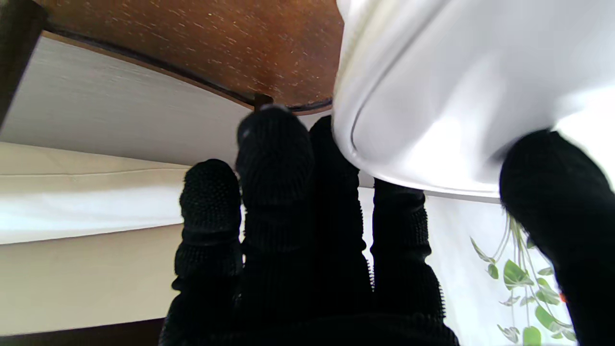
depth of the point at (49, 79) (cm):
18.3
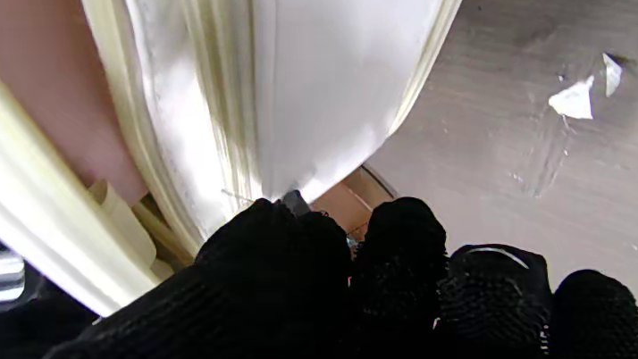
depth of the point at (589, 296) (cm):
9.6
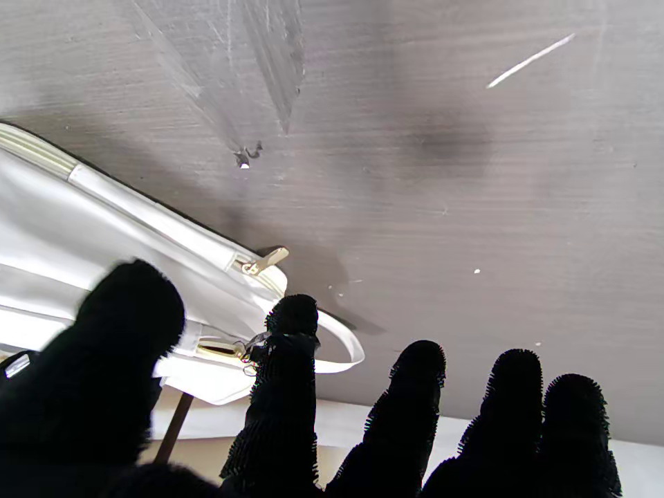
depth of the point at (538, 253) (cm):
22.9
